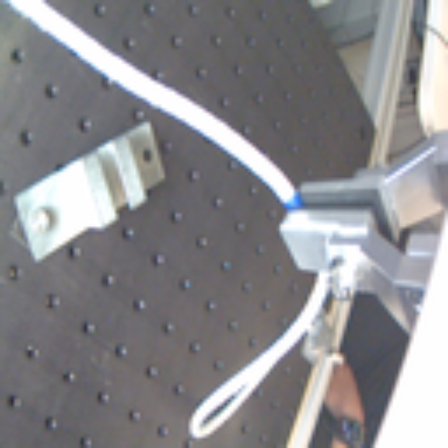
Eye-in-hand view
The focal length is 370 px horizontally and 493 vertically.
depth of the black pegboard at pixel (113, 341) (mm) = 217
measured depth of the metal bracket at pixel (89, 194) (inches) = 7.2
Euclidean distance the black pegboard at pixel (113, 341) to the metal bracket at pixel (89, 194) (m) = 0.075
